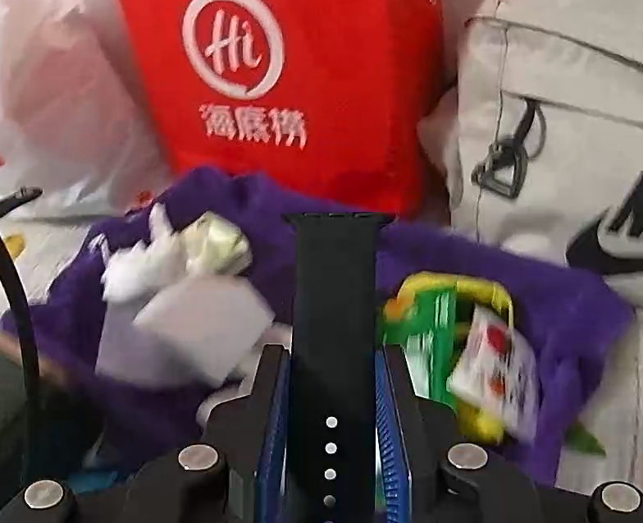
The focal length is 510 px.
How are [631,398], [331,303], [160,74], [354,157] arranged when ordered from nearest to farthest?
[331,303] → [631,398] → [354,157] → [160,74]

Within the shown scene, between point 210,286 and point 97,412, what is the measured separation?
10.4 centimetres

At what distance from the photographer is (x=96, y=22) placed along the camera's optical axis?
48.6 cm

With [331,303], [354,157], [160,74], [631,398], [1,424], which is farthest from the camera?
[160,74]

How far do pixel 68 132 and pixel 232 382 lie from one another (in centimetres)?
27.6

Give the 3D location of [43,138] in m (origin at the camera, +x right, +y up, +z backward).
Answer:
(-0.241, 0.103, -0.381)

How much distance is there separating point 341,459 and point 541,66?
0.869ft

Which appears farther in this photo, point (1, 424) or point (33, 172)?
point (33, 172)

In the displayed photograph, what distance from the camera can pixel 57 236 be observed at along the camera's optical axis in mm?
453

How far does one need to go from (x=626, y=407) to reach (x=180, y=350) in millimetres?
265

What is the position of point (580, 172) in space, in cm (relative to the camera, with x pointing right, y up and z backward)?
(15.5, 5.2, -27.2)

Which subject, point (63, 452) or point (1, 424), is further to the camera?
point (63, 452)

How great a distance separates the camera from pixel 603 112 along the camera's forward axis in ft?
0.84

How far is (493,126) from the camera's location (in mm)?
305

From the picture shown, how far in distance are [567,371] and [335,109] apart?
0.22 metres

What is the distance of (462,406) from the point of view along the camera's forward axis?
9.43 inches

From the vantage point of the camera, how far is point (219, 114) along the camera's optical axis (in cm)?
37.6

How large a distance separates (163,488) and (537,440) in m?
0.21

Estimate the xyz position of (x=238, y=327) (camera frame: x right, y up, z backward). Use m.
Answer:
(-0.044, -0.035, -0.265)

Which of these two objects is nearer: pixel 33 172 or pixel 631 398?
pixel 631 398

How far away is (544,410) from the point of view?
0.785 ft

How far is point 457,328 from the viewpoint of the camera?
0.884ft

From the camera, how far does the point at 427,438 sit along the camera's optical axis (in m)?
0.08
